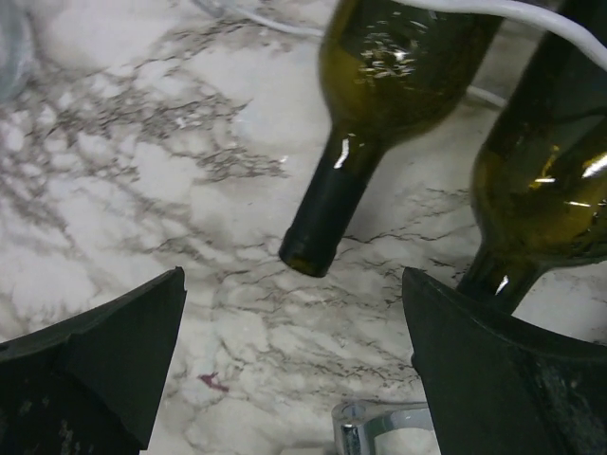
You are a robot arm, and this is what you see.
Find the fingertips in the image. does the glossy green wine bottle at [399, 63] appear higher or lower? Higher
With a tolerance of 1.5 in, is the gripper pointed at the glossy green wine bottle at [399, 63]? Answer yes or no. No
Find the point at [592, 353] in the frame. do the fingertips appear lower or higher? Higher
